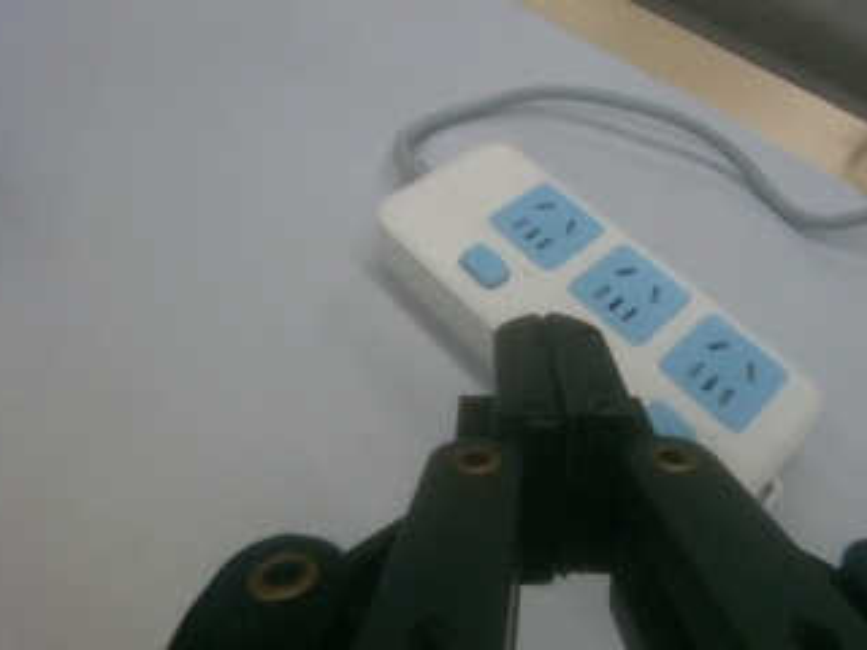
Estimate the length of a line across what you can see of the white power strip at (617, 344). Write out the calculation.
Real size ≈ 16.3 cm
Opposite edges: (410, 186), (776, 466)
Apparent size = √((776 - 410)² + (466 - 186)²) = 461 px
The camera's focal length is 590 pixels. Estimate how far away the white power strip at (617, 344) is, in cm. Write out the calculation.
Distance = focal length · real size / apparent size = 590 · 16.3 / 461 = 20.9 cm
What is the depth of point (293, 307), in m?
0.231
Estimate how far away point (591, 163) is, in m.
0.291
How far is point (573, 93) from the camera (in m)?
0.299
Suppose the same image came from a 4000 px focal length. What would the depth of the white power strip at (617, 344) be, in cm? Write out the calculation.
Distance = focal length · real size / apparent size = 4000 · 16.3 / 461 = 141.4 cm
